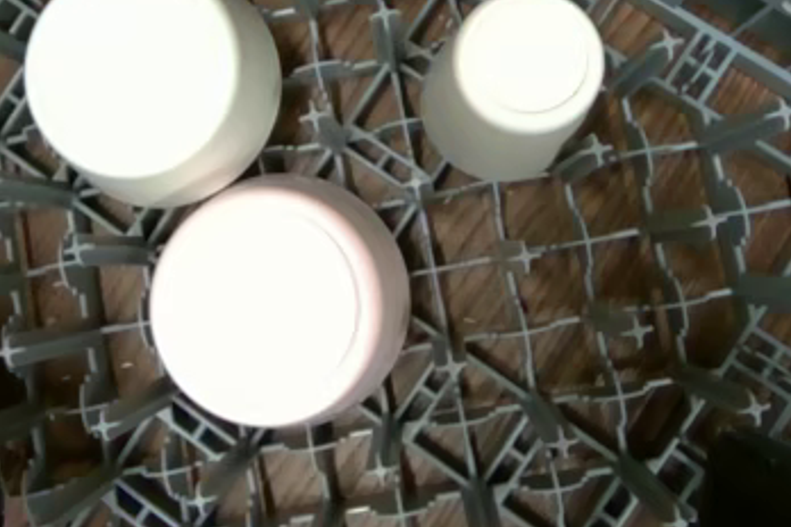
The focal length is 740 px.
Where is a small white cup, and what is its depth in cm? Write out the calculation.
Location: (155, 80)
Endpoints: (40, 16), (260, 148)
Span in pixels = √((260 - 40)² + (148 - 16)²) = 257 px
Real span ≈ 11.3 cm
Depth = focal length × real span / span in pixels = 740 × 11.3 / 257 = 32.5 cm
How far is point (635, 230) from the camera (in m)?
0.365
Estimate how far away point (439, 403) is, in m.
0.370
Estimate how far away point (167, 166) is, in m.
0.318
